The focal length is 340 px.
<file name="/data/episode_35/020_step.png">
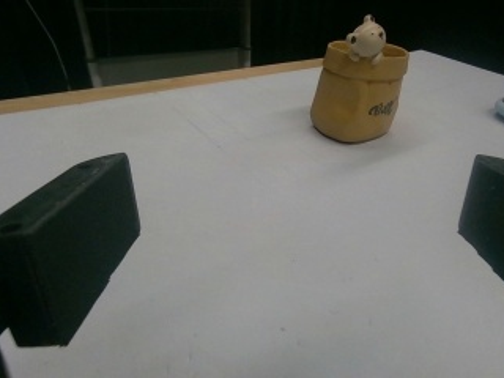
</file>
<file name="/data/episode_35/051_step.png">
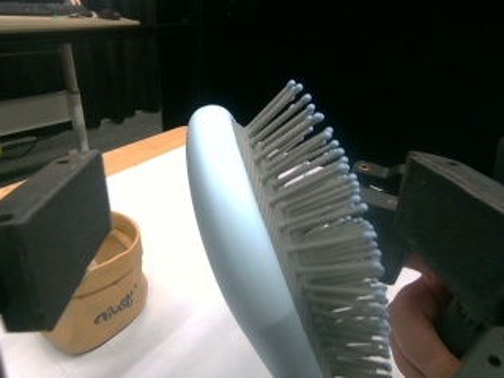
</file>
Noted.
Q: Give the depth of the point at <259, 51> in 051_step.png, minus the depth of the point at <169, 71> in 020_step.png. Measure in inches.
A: -13.8 in
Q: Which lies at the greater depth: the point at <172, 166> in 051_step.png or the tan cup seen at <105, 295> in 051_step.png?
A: the point at <172, 166> in 051_step.png
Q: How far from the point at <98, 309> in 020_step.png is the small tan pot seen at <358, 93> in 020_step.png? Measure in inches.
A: 9.7 in
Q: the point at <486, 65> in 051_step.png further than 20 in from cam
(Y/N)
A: Y
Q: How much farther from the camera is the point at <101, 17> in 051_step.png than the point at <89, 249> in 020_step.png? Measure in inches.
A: 48.8 in
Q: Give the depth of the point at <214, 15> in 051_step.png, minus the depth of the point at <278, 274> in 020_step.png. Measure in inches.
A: 48.2 in
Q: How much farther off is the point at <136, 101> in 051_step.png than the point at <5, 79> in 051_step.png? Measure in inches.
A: 37.0 in
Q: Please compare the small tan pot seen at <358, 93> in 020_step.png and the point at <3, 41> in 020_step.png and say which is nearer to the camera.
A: the small tan pot seen at <358, 93> in 020_step.png
